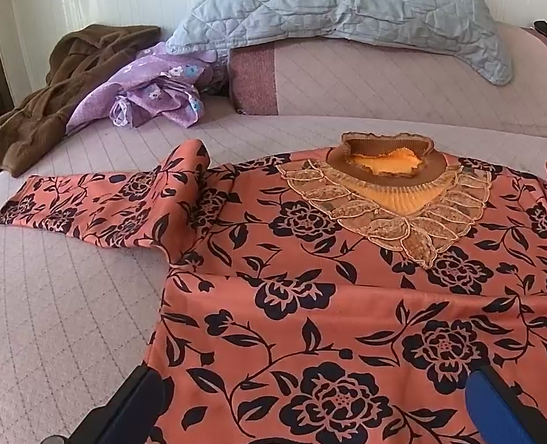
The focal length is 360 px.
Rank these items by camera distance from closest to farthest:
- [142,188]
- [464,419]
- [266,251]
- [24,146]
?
[464,419], [266,251], [142,188], [24,146]

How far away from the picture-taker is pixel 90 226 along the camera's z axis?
395 millimetres

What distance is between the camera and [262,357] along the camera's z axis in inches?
10.03

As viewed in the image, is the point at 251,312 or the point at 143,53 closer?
the point at 251,312

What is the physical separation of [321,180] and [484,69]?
43.2 cm

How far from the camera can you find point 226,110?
0.684 meters

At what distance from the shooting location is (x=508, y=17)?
2.278 feet

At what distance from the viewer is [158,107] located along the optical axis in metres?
0.593

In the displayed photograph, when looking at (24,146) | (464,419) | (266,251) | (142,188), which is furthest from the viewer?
(24,146)

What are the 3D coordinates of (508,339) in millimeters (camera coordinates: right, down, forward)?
(197, 95, 240)

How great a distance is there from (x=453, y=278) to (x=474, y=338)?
71 mm

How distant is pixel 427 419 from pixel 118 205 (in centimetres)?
41.2

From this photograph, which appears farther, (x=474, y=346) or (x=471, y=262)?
(x=471, y=262)

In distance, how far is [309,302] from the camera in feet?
0.921

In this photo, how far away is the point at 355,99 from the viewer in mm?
637

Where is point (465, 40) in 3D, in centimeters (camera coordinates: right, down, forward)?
(33.0, -34.3, 51.5)

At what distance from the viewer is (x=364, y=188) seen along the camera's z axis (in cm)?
42.6

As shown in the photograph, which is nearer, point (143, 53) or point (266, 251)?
point (266, 251)

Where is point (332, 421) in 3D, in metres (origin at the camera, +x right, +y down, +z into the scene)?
(0.037, 0.132, 0.207)

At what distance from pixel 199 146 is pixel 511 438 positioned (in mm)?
416

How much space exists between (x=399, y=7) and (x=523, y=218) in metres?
0.401

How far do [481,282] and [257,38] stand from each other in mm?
528

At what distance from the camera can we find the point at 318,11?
0.526 meters
